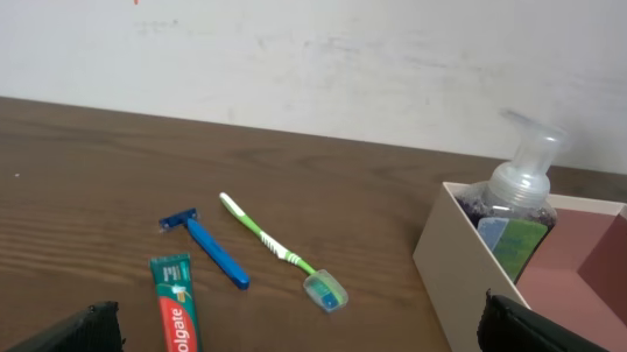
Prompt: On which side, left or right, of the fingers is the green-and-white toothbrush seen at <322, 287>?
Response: right

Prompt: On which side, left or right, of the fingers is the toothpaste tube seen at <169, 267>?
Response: left

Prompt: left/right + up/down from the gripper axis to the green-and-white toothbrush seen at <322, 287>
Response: right by 2.4 cm, then down by 14.6 cm

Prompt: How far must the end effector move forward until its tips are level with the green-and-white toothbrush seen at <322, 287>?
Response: 17.9 cm

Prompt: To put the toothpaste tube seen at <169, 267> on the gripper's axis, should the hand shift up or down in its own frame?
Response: down

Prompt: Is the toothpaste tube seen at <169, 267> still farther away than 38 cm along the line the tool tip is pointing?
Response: no

